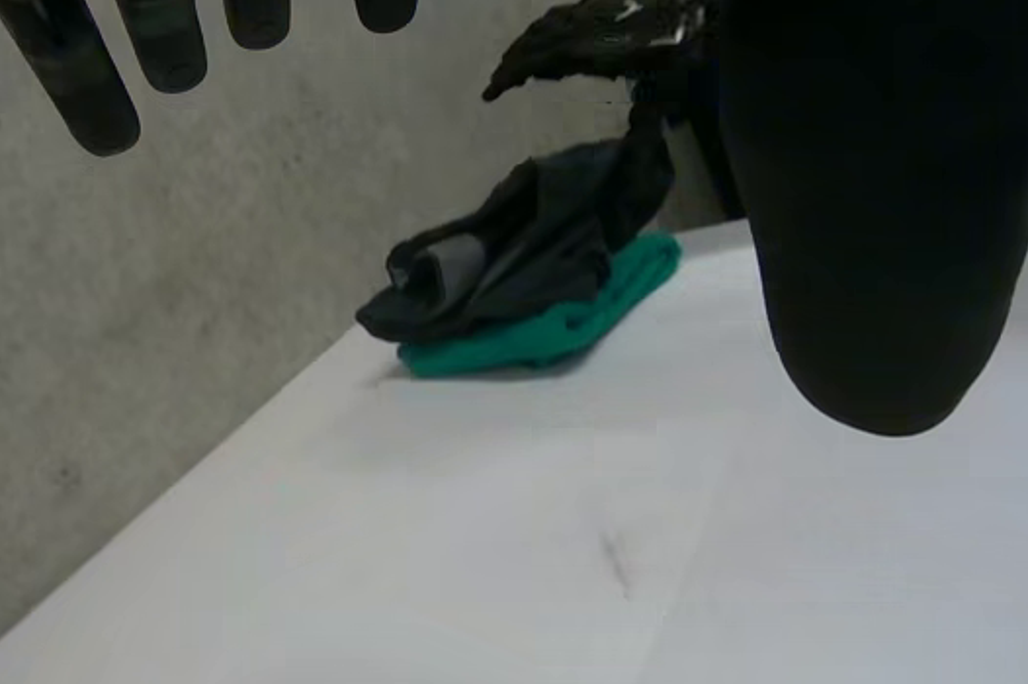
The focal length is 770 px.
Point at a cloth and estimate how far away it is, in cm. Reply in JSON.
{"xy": [569, 329], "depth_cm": 56.0}
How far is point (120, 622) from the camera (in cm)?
55.2
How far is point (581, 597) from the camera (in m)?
0.363
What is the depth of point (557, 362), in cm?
59.2
